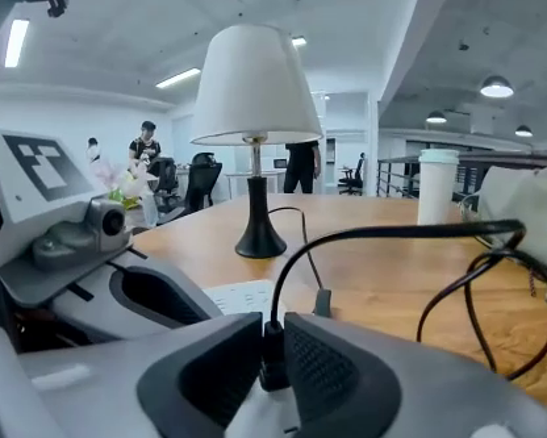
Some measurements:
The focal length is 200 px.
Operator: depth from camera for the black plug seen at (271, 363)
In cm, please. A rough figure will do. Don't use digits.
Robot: ten centimetres
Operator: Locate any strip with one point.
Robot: (246, 297)
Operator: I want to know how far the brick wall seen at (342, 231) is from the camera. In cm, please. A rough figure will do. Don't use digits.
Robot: brick wall not found
